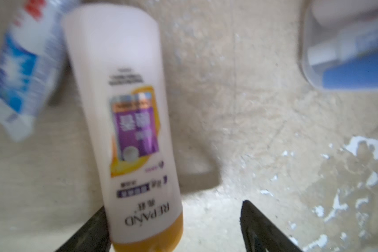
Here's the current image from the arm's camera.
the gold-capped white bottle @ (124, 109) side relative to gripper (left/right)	Left
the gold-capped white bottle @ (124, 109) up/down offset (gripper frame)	6 cm up
